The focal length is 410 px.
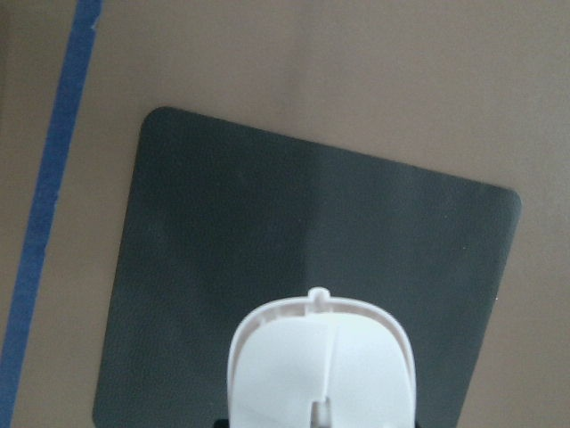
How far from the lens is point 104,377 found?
8.27 inches

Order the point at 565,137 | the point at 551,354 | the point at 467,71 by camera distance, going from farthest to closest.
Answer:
the point at 551,354, the point at 565,137, the point at 467,71

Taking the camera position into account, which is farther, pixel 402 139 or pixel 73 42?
pixel 402 139

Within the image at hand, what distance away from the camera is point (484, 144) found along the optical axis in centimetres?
22.7

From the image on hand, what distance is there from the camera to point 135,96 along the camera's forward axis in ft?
0.613

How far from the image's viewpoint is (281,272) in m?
0.218

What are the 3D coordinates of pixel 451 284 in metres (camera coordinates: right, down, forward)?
(0.097, 0.040, 0.241)

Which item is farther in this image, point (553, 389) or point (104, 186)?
point (553, 389)

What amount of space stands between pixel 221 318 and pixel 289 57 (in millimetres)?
135

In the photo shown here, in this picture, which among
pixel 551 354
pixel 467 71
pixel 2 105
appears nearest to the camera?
pixel 2 105

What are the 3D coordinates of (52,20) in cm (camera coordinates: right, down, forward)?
(-9.9, -8.3, 17.4)

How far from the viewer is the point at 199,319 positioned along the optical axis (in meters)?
0.214

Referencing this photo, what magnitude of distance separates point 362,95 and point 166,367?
0.172 m

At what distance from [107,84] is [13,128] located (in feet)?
0.146

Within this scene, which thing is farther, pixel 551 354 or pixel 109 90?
pixel 551 354

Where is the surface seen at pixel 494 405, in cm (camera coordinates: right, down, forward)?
(13.5, 12.2, 26.5)

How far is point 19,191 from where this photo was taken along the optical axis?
18.5 centimetres

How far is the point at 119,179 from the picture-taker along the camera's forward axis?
0.193 meters

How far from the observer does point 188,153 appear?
196 mm

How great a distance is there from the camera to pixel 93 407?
0.212m

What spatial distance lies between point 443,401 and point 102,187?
233 millimetres

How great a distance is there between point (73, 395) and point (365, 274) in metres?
0.164

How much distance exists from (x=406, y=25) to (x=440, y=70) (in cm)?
2.9
